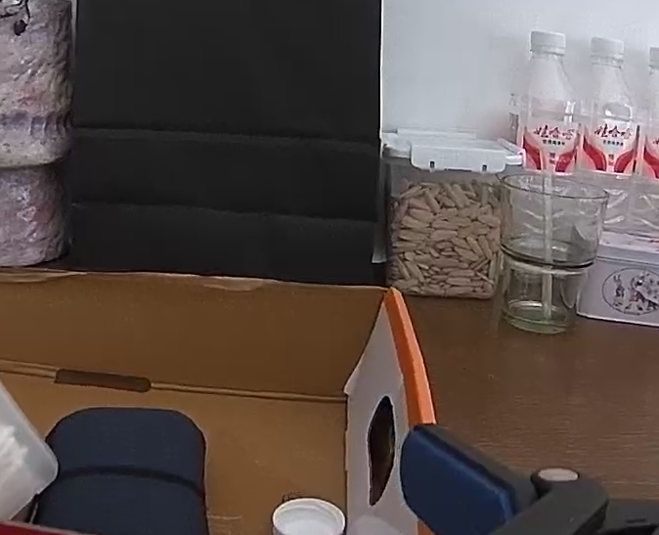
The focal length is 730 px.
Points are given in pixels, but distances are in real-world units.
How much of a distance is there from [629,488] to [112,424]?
26.4cm

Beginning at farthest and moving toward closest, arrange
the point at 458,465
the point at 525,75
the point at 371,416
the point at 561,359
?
the point at 525,75, the point at 561,359, the point at 371,416, the point at 458,465

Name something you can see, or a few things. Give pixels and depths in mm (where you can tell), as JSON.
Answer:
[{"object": "glass", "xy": [546, 247]}, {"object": "box", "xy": [126, 322], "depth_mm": 407}, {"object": "seed jar", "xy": [444, 225], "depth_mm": 595}, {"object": "dark blue pouch", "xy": [126, 463], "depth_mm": 279}, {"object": "white cap", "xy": [308, 526], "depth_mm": 291}]

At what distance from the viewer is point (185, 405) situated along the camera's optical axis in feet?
1.32

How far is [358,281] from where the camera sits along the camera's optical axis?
0.60m

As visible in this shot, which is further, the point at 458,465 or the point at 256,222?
the point at 256,222

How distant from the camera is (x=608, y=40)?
0.63m

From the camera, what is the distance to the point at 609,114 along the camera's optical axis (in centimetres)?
62.8

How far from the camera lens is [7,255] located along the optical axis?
2.012 feet

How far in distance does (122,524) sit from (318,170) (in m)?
0.38

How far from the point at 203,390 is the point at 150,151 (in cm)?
24.5

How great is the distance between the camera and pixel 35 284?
1.313ft

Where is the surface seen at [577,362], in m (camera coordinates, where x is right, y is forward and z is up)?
(0.181, 0.500, -0.067)

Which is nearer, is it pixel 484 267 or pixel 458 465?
pixel 458 465

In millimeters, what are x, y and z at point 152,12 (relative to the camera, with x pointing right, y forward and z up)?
(-139, 554, 209)

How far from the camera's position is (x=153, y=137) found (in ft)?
1.89

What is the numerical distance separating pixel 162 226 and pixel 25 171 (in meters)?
0.14

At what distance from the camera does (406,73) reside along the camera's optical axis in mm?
666
